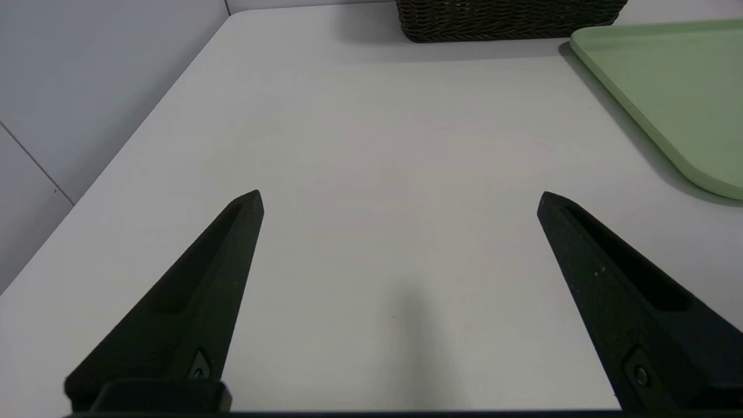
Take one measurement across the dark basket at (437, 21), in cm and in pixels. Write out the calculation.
True span ≈ 23.4 cm
Edge pixels: (400, 21), (613, 21)
Span in the image = 613 - 400 = 213 px
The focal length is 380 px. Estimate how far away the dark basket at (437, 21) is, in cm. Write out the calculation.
Depth = focal length × true span / span in the image = 380 × 23.4 / 213 = 41.7 cm
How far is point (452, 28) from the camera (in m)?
0.41
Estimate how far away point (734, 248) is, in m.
0.21
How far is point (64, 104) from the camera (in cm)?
28.6
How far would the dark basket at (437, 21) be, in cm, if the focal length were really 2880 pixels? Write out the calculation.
Depth = focal length × true span / span in the image = 2880 × 23.4 / 213 = 316.4 cm
